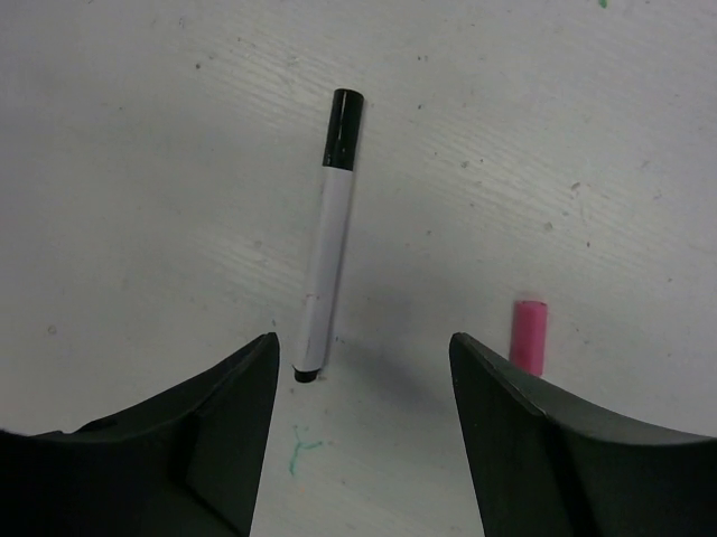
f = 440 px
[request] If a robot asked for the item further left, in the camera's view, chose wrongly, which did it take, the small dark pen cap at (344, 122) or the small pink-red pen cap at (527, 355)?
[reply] the small pink-red pen cap
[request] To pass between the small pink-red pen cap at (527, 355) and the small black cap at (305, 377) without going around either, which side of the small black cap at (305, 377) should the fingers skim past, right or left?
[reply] right
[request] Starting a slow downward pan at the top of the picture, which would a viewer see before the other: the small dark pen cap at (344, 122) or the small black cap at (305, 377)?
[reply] the small dark pen cap
